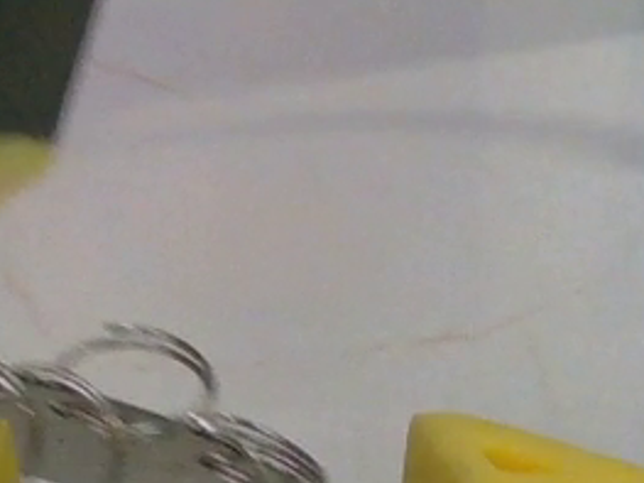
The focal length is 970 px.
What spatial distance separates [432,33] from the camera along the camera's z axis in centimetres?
38.7

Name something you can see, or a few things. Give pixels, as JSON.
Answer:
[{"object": "keyring", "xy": [145, 459]}]

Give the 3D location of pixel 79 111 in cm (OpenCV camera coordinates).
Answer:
(-9.8, -5.2, 37.8)

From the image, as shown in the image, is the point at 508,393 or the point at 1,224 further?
the point at 1,224

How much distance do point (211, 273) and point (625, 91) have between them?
0.162 metres

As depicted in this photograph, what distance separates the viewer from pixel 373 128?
1.170ft

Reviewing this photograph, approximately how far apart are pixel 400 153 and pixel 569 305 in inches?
3.18

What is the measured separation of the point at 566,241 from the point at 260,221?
0.099 metres

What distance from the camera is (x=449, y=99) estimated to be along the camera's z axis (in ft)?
1.188

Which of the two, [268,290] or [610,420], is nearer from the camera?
[610,420]

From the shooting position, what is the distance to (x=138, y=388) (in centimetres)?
29.6

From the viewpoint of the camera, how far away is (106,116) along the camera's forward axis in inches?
14.75

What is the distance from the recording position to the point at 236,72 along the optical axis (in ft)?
1.261

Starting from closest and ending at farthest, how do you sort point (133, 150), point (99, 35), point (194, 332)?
point (194, 332) < point (133, 150) < point (99, 35)

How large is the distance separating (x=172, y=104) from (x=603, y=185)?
161 mm

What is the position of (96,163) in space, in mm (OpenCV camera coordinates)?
(-86, -30, 359)

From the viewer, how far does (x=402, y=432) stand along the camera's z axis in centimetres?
28.0

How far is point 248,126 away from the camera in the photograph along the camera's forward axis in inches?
14.33
